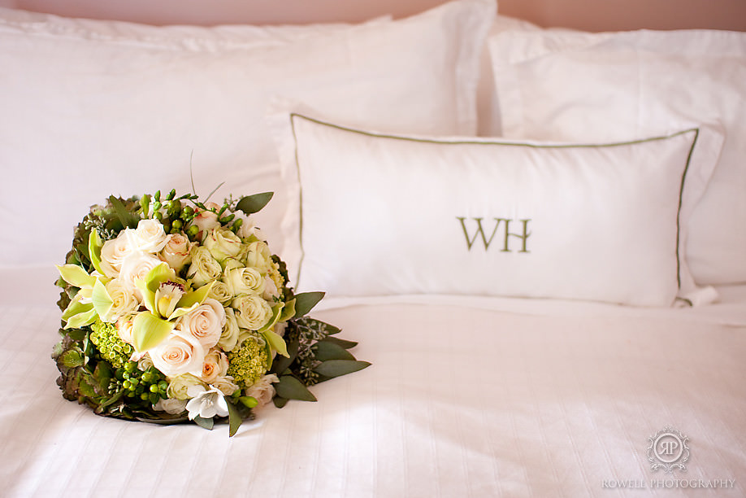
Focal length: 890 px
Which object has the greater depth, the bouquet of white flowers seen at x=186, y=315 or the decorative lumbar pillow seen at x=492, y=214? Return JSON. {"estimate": "decorative lumbar pillow"}
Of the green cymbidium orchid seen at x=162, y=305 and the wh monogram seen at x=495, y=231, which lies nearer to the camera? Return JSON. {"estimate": "green cymbidium orchid"}
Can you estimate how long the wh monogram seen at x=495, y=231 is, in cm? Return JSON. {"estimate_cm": 9.2}
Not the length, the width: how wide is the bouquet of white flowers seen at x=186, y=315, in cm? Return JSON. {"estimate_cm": 35.3}
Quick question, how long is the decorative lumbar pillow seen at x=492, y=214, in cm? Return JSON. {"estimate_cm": 54.1}
